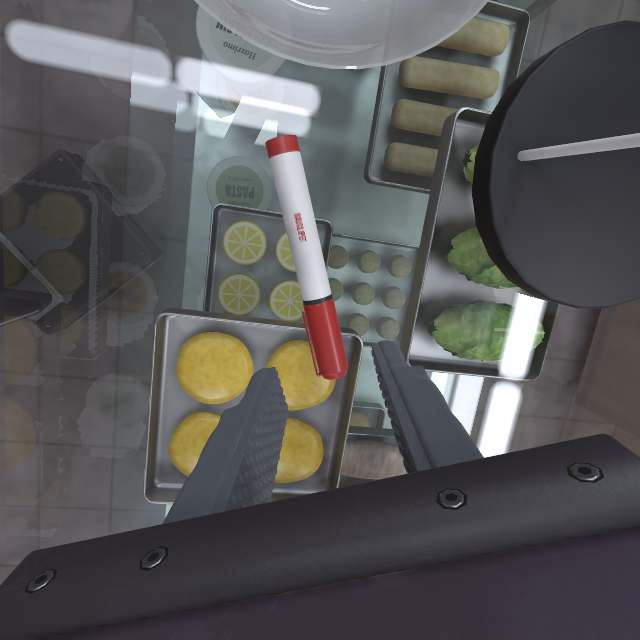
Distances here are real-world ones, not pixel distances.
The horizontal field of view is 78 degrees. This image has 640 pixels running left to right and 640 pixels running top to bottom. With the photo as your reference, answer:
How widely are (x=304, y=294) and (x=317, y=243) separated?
0.029 meters

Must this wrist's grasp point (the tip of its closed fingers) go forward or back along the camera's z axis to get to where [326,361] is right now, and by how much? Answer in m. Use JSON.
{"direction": "forward", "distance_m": 0.044}

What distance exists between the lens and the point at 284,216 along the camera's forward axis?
8.35 inches

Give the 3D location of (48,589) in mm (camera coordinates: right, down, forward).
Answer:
(-45, 45, 65)

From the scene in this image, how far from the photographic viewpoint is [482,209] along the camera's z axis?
227 mm

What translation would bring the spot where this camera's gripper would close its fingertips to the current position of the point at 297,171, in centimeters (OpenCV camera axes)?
(-1.6, -10.4, 2.1)

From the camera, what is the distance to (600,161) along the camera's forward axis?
22.1cm

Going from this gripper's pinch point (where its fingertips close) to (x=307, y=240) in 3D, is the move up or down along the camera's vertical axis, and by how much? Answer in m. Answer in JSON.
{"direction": "up", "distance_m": 0.070}

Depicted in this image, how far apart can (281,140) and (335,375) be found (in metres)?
0.130

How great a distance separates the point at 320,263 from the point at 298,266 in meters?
0.012

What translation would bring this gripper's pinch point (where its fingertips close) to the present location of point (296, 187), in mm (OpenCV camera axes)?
(-16, -96, 21)

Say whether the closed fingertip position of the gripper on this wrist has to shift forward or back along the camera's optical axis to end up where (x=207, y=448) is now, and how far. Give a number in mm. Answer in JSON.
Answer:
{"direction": "back", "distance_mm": 63}

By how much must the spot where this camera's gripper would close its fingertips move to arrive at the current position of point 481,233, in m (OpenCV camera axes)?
(0.093, -0.079, 0.053)

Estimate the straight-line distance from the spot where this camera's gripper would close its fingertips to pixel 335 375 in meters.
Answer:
0.047

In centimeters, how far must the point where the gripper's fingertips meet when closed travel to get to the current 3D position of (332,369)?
4.5

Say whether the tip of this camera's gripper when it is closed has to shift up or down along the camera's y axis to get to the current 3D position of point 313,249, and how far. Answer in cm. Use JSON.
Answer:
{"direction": "up", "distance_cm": 6.6}

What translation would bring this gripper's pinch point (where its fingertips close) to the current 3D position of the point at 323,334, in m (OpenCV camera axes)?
(-0.002, -0.019, 0.040)

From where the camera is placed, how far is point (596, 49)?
0.207 meters

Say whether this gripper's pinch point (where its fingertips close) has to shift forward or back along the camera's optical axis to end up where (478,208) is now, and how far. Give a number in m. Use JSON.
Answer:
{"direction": "forward", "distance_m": 0.047}

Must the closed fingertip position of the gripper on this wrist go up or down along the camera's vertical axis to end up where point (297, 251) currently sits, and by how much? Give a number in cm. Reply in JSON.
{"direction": "up", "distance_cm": 6.4}
